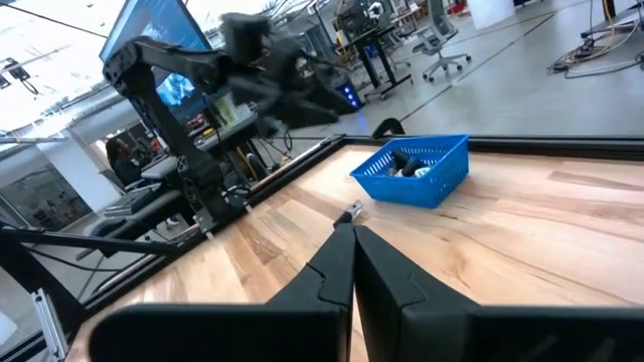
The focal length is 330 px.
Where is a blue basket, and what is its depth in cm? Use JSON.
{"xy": [424, 191], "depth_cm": 42.7}
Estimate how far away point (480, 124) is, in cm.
252.5
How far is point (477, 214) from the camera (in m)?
0.385
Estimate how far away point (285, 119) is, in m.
0.468
